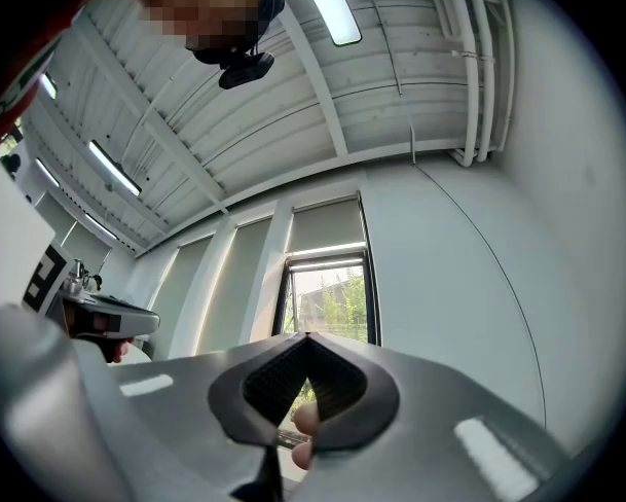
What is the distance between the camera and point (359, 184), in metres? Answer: 1.326 metres
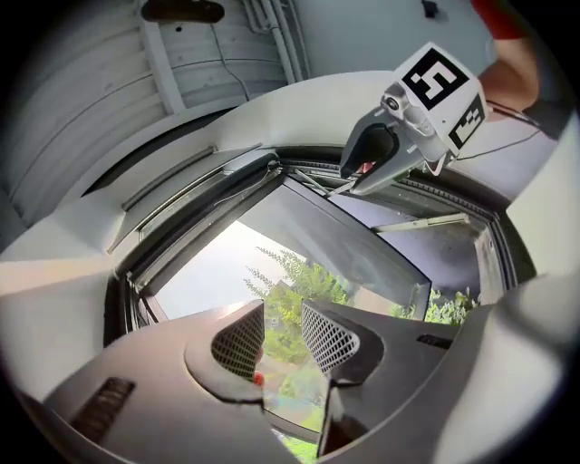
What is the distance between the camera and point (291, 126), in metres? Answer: 0.444 metres
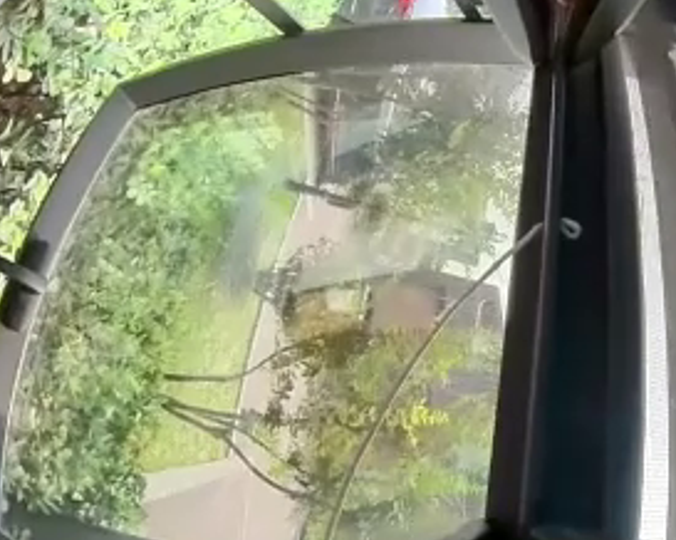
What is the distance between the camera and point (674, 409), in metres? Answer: 0.158 metres
